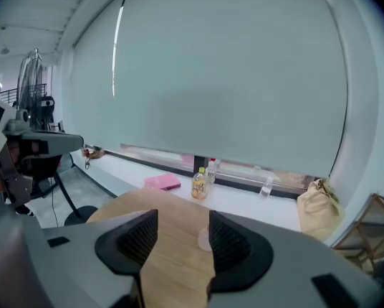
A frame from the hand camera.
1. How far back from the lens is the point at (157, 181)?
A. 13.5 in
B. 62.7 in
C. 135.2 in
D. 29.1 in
D. 29.1 in
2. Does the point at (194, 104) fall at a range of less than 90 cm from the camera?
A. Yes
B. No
A. Yes
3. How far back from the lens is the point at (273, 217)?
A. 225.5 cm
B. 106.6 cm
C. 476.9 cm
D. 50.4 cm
D. 50.4 cm
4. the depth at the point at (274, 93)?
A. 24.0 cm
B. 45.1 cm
B. 45.1 cm
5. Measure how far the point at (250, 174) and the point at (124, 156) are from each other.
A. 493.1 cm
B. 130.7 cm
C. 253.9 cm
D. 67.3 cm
B. 130.7 cm
